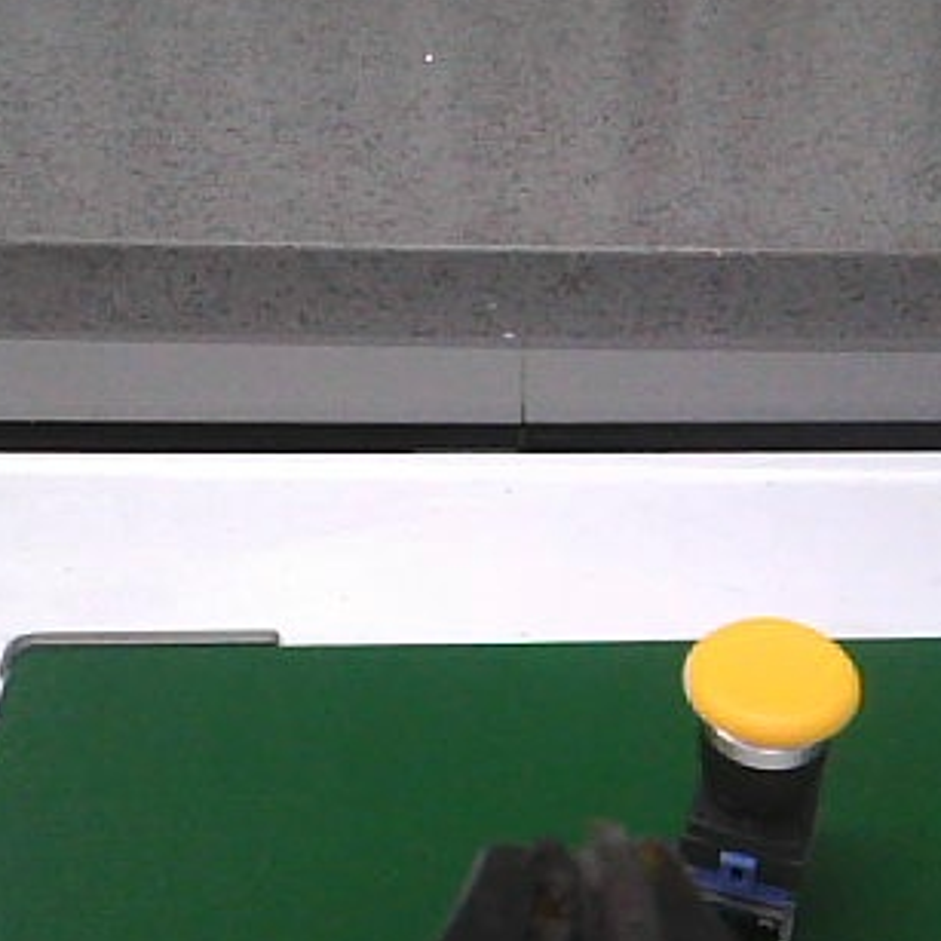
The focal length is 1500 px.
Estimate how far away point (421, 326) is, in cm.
59.6
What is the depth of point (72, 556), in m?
0.575
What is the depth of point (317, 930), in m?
0.363
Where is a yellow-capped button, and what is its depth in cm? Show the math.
Position in the image: (770, 681)
Endpoints: (685, 683), (859, 683)
Span in pixels = 859 - 685 = 174 px
Real span ≈ 3.9 cm
Distance from the camera = focal length × real span / span in pixels = 1500 × 3.9 / 174 = 33.6 cm
